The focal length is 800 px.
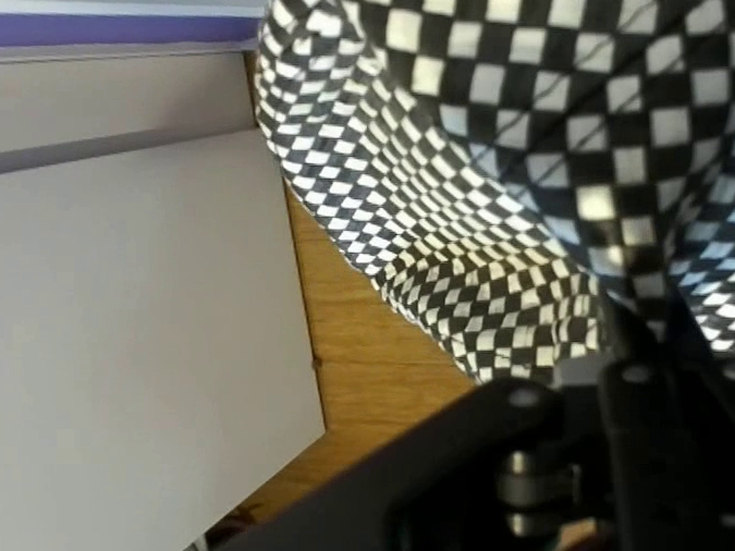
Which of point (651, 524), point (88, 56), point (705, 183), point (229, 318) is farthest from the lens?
point (229, 318)

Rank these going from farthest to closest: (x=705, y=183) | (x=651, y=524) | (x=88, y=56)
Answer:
(x=88, y=56) > (x=705, y=183) > (x=651, y=524)

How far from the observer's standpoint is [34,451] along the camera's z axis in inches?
48.71

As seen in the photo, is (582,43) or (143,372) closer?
(582,43)

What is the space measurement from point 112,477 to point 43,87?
1.996 ft

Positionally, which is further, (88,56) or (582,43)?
(88,56)

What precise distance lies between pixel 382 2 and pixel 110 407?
4.257 ft

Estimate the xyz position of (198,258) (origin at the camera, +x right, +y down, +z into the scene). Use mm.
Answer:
(-293, -31, 1489)

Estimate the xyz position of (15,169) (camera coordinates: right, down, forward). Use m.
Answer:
(-0.471, -0.146, 1.179)

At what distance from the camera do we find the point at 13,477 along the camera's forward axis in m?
1.215

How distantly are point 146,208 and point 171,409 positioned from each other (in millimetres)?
353

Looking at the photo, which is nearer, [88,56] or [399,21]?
[399,21]

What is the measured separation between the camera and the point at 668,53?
11.8 centimetres

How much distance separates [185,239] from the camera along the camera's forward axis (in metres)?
1.453

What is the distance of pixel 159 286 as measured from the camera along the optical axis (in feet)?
4.630

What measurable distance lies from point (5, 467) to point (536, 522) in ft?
3.997

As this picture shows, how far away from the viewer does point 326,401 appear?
1847mm

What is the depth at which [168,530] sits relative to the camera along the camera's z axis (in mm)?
1482

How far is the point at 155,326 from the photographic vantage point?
1.409 metres

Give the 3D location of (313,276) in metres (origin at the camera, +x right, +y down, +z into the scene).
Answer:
(-0.112, 0.000, 1.764)

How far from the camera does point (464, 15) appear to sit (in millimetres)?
129

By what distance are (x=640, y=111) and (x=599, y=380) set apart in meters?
0.043

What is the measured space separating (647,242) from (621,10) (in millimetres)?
38
